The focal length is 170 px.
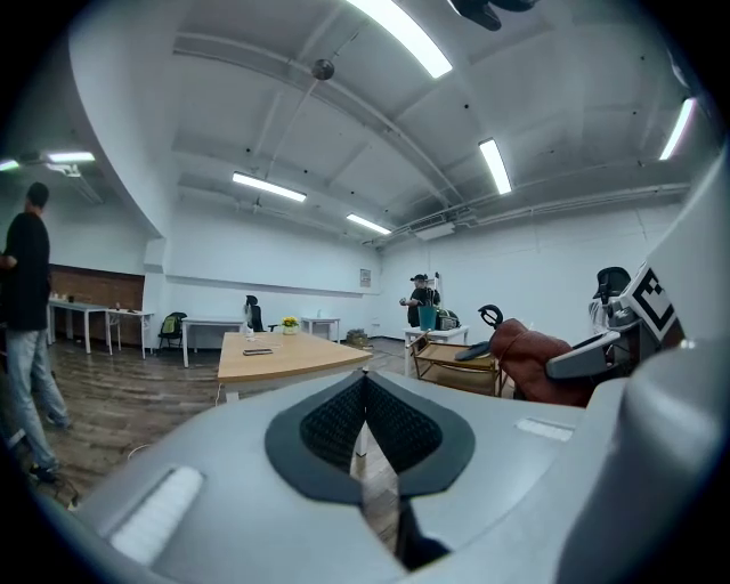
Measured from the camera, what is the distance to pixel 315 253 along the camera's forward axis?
4219mm

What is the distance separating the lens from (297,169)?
2594 mm

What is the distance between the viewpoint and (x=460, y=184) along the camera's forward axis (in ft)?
9.579

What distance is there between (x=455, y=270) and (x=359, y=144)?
10.925 ft

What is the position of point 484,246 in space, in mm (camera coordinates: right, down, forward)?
(2715, -942, 3345)

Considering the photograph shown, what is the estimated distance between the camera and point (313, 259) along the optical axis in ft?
13.703

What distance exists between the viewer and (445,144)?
2.085 metres

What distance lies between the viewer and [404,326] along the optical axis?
482.1 cm

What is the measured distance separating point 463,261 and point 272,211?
4511 mm

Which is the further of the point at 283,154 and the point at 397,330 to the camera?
the point at 397,330

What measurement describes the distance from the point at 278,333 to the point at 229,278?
7.672ft

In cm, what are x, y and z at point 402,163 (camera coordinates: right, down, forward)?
(66.7, -215.6, 253.9)

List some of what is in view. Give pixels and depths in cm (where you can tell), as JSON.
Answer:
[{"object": "table", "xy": [286, 354], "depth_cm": 90.3}, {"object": "person", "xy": [30, 330]}]

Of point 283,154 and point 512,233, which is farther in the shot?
point 512,233

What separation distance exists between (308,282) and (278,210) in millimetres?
1782

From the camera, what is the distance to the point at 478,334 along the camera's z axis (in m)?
3.320

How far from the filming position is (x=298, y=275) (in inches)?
153.86

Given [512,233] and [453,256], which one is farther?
[453,256]
